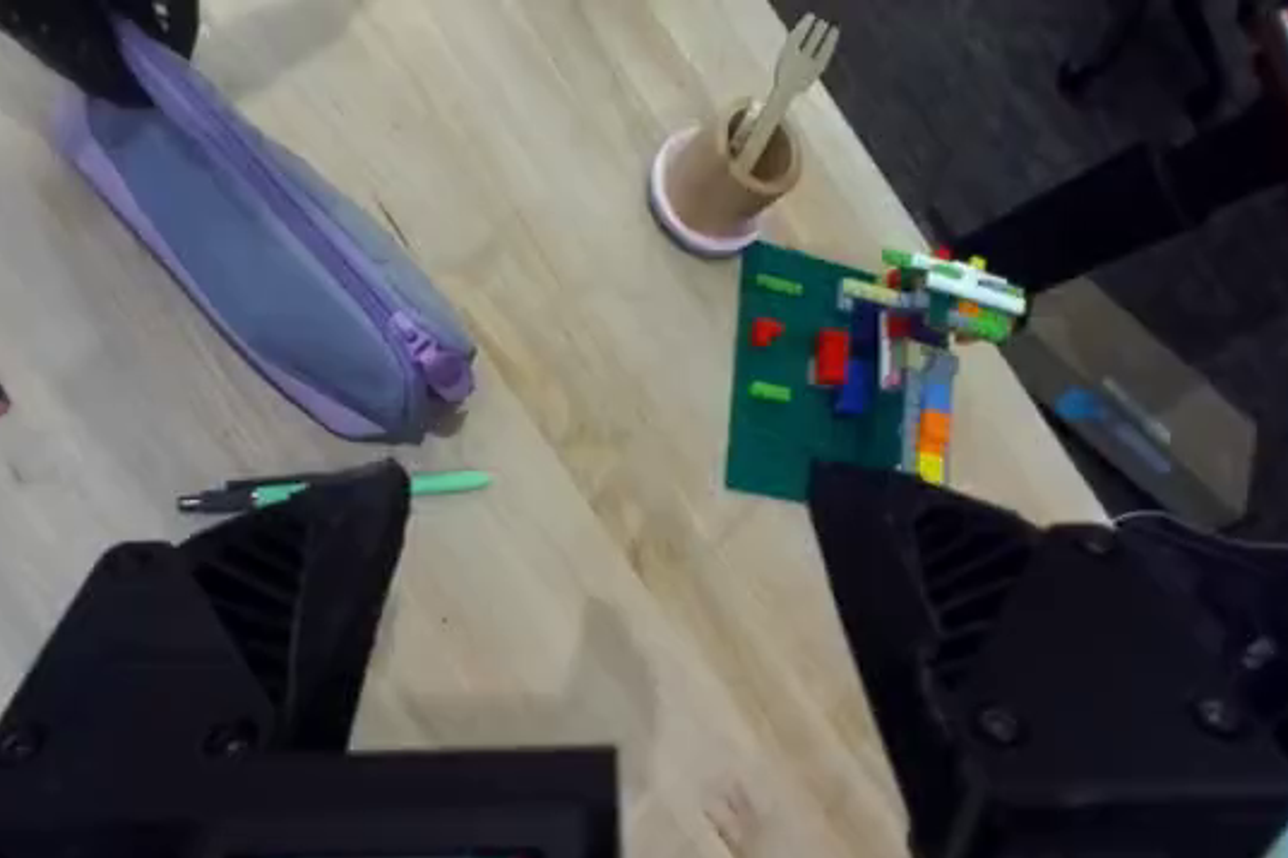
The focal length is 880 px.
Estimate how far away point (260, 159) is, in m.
0.358
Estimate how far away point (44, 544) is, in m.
0.384
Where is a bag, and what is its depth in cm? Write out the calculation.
Position in the image: (318, 299)
Endpoints: (130, 108), (439, 417)
Apparent size = √((439 - 130)² + (417 - 108)²) = 437 px
Actual size ≈ 19.3 cm
Distance = focal length · actual size / apparent size = 880 · 19.3 / 437 = 38.9 cm
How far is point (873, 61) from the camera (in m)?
1.811
